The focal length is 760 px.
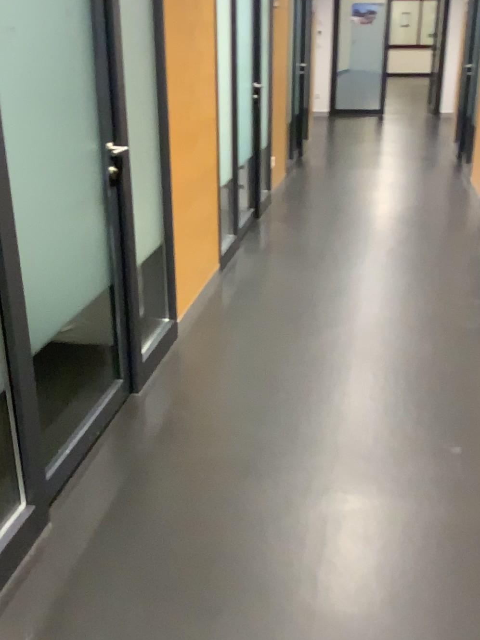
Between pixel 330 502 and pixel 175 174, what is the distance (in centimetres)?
176

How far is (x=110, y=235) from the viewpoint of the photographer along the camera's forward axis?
288cm

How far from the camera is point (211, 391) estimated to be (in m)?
3.20

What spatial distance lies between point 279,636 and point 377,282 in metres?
2.93

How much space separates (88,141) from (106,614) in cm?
154

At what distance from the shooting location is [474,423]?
9.57ft

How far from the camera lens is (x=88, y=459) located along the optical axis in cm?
269

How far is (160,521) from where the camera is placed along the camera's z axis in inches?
93.6

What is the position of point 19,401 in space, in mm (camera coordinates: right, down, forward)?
(-625, 233, 2167)

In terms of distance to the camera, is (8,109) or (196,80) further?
(196,80)

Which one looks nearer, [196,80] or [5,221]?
[5,221]

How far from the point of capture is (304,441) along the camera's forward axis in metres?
2.82

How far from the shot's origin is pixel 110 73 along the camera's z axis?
2672mm

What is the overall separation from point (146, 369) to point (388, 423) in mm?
1108

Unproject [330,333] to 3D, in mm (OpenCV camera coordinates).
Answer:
(452, 67, 3804)

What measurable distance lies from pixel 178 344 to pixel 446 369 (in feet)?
4.14

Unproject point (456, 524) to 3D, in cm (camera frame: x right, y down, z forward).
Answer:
(67, 63, 233)

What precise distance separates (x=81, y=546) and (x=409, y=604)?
0.97 meters

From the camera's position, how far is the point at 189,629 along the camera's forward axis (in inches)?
76.2

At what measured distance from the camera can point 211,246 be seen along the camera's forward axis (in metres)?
4.13
